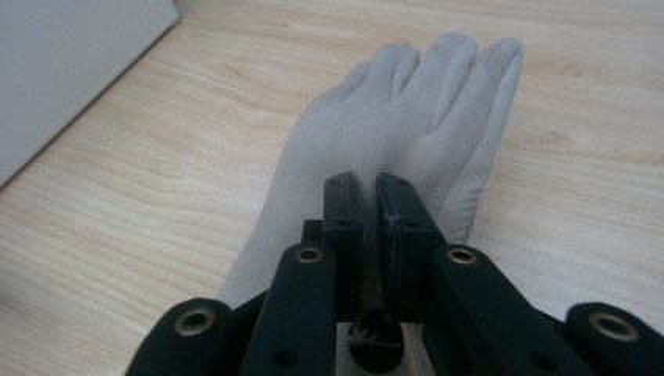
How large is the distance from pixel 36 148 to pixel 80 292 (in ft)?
0.366

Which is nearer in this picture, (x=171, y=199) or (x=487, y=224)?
(x=487, y=224)

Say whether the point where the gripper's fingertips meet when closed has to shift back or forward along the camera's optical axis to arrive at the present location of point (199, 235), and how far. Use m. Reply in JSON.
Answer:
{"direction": "forward", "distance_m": 0.064}

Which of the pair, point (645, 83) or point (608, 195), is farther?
point (645, 83)

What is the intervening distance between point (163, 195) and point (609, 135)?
25.0 cm

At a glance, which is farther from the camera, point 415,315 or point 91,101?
point 91,101

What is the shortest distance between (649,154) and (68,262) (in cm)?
30.7

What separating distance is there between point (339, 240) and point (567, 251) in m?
0.136

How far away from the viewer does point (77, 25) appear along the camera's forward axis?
0.219 meters

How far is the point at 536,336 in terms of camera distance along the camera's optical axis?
4.8 centimetres

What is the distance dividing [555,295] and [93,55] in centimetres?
30.6

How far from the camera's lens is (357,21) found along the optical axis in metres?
0.266

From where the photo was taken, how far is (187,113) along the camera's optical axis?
0.746ft

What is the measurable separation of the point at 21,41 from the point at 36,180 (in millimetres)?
81

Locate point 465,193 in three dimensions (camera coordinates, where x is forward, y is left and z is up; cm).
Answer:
(10.5, -4.2, -0.2)

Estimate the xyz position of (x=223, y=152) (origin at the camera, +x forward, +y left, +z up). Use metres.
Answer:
(0.206, 0.065, 0.021)

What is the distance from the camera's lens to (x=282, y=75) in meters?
0.239

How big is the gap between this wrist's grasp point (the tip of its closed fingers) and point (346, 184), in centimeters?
2.6

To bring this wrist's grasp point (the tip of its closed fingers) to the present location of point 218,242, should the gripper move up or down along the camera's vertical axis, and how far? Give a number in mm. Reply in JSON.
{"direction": "down", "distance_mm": 21}

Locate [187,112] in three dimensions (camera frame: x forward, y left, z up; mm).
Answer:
(228, 97, 51)

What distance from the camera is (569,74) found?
212mm

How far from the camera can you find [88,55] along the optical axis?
0.229 m

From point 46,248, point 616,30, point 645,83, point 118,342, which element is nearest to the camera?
point 118,342

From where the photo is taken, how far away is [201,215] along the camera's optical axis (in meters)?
0.183

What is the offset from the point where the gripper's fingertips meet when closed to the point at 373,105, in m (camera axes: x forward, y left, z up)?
(0.005, -0.006, 0.035)

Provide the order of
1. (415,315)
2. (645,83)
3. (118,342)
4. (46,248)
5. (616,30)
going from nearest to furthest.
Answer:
(415,315) → (118,342) → (46,248) → (645,83) → (616,30)

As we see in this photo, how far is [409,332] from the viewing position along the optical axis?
0.260 ft
